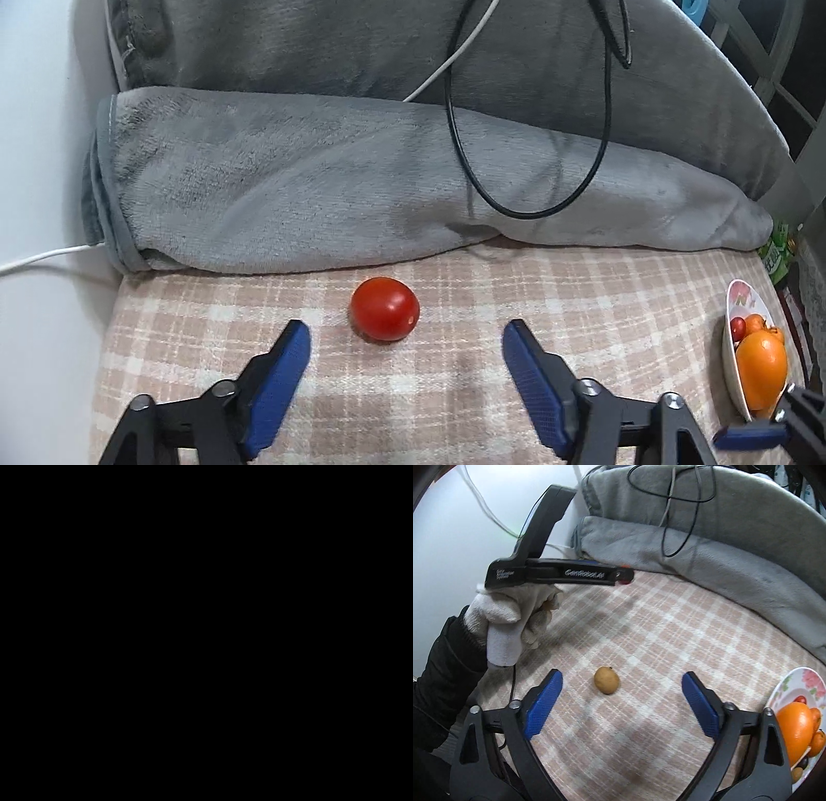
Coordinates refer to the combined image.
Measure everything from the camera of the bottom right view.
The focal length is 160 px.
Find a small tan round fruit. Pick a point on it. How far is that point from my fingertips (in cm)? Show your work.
Where the fingertips would meet: pixel (621, 672), depth ~ 12.9 cm
Small tan round fruit: pixel (606, 680), depth ~ 15.6 cm
Ahead = object depth - fingertip depth = 15.6 - 12.9 = 2.7 cm
Right of the fingertips ~ -1.6 cm
Down from the fingertips ~ 1.7 cm
Total distance = sqrt(ahead**2 + right**2 + down**2) = sqrt(2.7**2 + (-1.6)**2 + 1.7**2) = 3.6 cm
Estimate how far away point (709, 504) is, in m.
0.156
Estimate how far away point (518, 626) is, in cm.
14.5
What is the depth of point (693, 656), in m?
0.173
